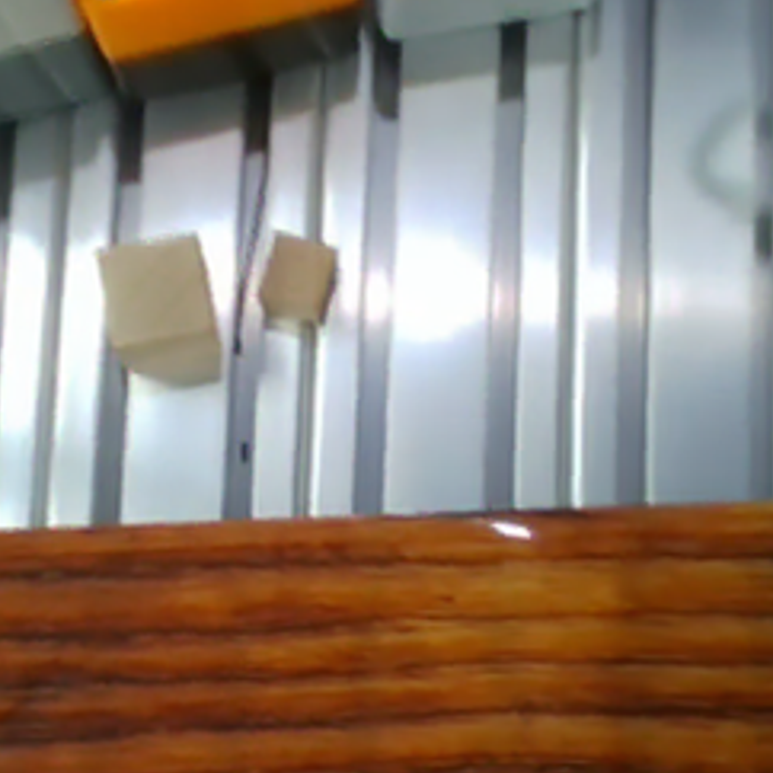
How wide does the block seen at x=164, y=336 measure?
Approx. 3.2 cm

Checking: how far is the block seen at x=164, y=336 from my camera right now?
Approx. 41.5 cm

